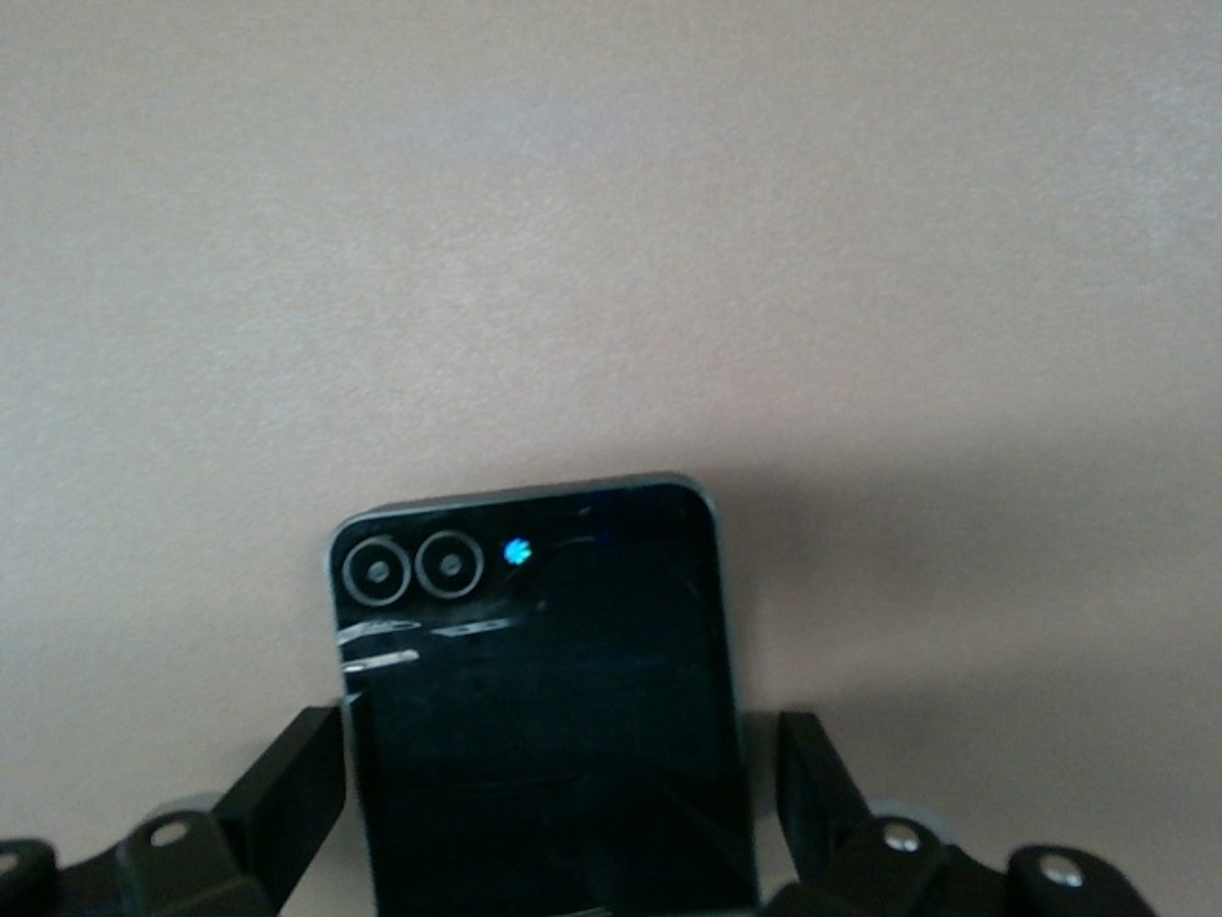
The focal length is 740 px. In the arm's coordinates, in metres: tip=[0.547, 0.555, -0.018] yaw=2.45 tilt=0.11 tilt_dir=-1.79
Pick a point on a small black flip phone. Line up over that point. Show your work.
Small black flip phone: at (537, 709)
Where the gripper would land: (567, 730)
Gap right in the picture ~ -0.003 m
Gap up in the picture ~ 0.016 m
Picture right, in the arm's axes = (cos(yaw), sin(yaw)) = (cos(2.45), sin(2.45)) = (-0.770, 0.638)
Picture up, in the arm's axes = (-sin(yaw), cos(yaw)) = (-0.638, -0.770)
Move = gap right * picture right + gap up * picture up = -0.003 * (-0.770, 0.638) + 0.016 * (-0.638, -0.770) = (-0.008, -0.014) m
New position = tip + move = (0.547, 0.555) + (-0.008, -0.014) = (0.539, 0.541) m
Distance to move = sqrt((-0.008)**2 + (-0.014)**2) = 0.016 m
Lined up to begin with (within 0.02 m)? 0.016 < 0.02, so yes
